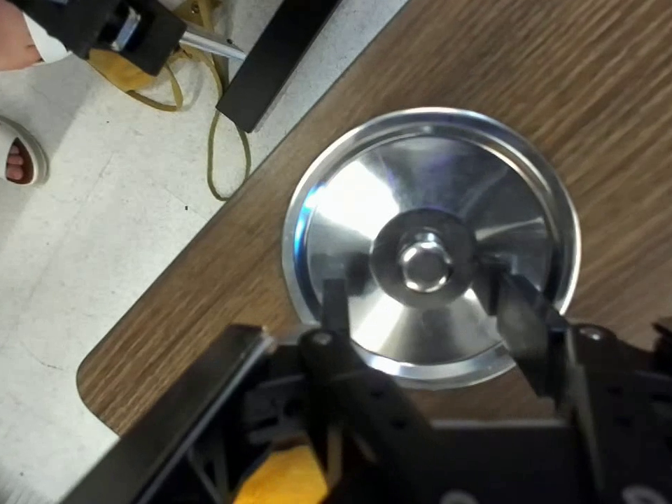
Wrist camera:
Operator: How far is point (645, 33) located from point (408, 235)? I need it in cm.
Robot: 9.3
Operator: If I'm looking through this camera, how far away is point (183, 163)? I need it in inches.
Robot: 36.1
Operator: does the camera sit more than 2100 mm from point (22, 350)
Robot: No.
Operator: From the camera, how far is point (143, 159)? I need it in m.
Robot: 0.928
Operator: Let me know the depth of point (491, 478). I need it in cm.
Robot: 7.8
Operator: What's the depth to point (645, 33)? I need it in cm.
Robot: 15.3
